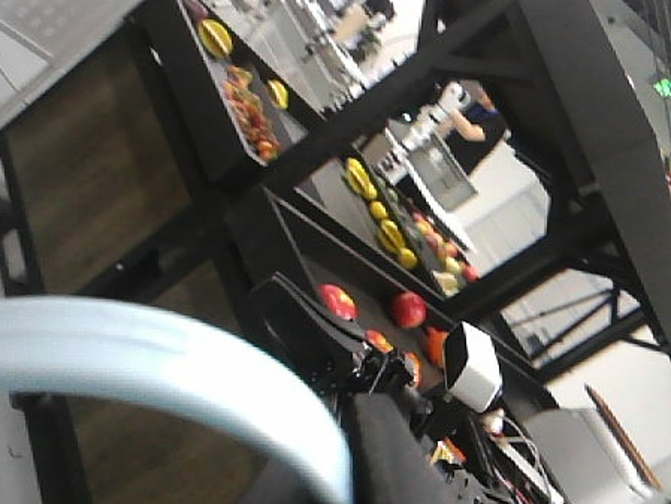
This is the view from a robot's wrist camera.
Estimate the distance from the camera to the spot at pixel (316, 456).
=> Around 0.09 m.
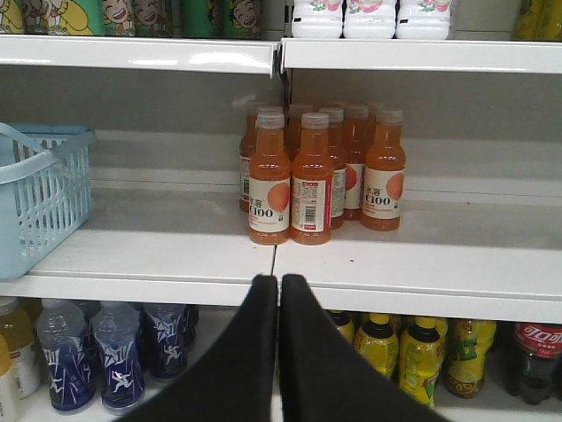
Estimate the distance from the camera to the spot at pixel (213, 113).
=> Around 0.84 m.
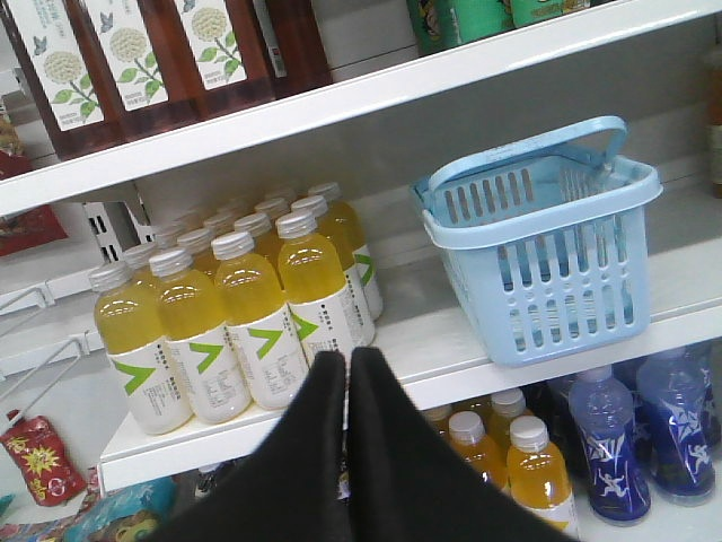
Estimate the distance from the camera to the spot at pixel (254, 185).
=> Around 0.86 m.
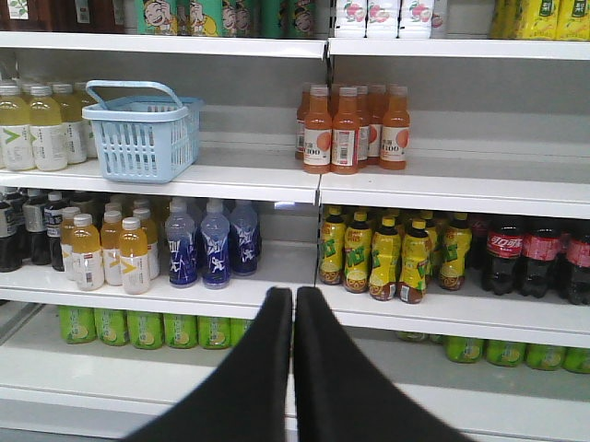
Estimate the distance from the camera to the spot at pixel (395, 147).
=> Around 1.08 m.
